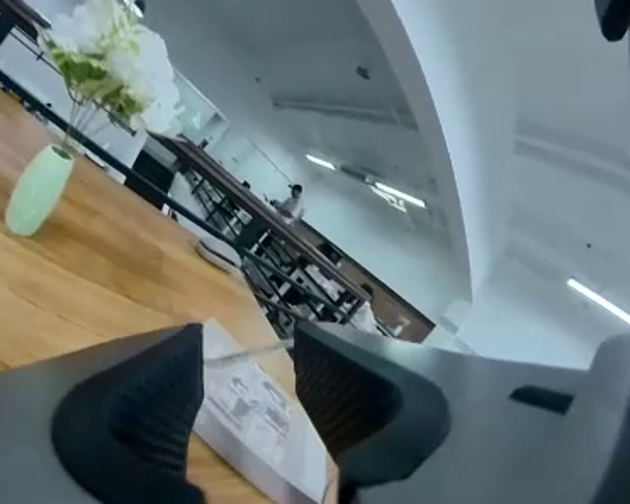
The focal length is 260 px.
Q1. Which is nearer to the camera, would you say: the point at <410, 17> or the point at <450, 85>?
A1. The point at <410, 17>

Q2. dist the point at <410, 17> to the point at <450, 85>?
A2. 1.9 ft

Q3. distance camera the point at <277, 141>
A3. 15.8 ft

